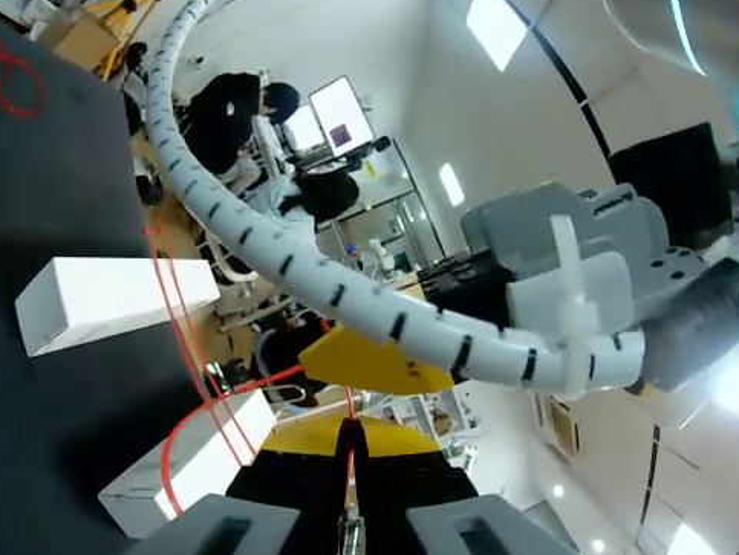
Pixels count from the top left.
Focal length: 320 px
Input: Tell me which of the spot at 542,66 and the spot at 487,133 is more distant from the lens.
Output: the spot at 487,133
Input: what depth is the spot at 511,477 at
Output: 450 cm
Input: How much depth separates the spot at 222,375 from the spot at 279,144?
Output: 44 cm
Input: Does the gap between the lens and the spot at 251,118 exceed 60 cm? Write 1 for yes and 0 for no.
Output: 1
Input: What's the depth of the spot at 580,451 in this frame?
Output: 284 cm
Input: How far off is the spot at 542,66 from the spot at 279,144?
Output: 199 cm
Input: How far is it from the spot at 251,118 over to the spot at 511,477?
Output: 617 cm
Input: If I drew a straight line from the spot at 222,375 to the spot at 487,133, how long would it be?
Output: 319 cm
